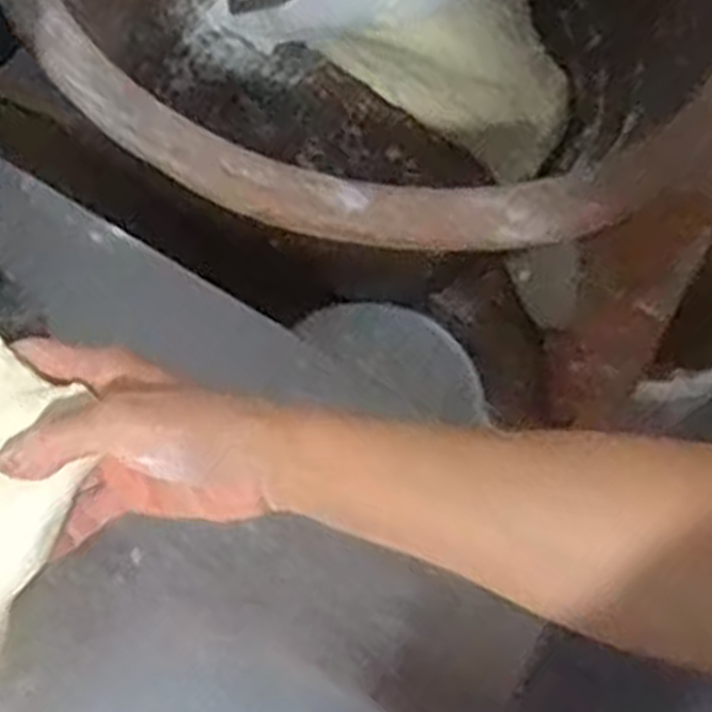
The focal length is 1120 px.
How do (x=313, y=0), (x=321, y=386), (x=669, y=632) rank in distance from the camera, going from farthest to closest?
(x=313, y=0)
(x=321, y=386)
(x=669, y=632)

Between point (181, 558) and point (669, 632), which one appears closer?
point (669, 632)

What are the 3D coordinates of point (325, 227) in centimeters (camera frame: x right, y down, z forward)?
(-2.0, -8.1, 70.3)

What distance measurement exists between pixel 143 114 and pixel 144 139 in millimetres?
18

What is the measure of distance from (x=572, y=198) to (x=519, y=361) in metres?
0.326

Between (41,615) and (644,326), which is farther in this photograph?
(644,326)

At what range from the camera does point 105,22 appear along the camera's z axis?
0.980 meters

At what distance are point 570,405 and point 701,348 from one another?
21.98 inches

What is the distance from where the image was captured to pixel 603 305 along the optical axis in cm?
106.5

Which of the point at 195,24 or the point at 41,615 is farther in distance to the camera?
the point at 195,24

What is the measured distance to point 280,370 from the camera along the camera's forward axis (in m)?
0.717

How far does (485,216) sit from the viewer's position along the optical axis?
0.706 metres

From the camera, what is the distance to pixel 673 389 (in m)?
1.306

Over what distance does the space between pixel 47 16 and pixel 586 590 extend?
20.96 inches

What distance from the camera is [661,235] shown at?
108.5cm

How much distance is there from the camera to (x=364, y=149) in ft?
3.618

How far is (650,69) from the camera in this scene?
972 mm

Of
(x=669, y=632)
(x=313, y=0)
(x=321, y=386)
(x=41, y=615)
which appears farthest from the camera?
(x=313, y=0)

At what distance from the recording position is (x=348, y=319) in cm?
92.8

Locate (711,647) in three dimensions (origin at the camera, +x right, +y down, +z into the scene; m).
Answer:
(0.134, 0.110, 0.432)

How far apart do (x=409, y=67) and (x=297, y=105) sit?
0.116 metres

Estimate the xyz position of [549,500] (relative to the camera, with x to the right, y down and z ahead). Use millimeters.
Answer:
(76, 57, 446)

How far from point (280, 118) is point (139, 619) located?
0.612 metres
